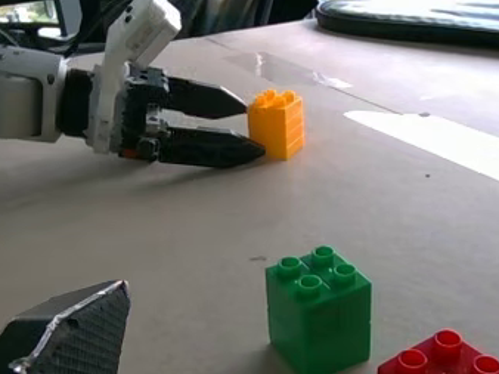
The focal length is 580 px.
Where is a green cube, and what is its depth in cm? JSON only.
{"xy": [318, 294], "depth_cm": 21.4}
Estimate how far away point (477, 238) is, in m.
0.30
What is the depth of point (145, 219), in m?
0.35
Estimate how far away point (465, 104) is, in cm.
49.2
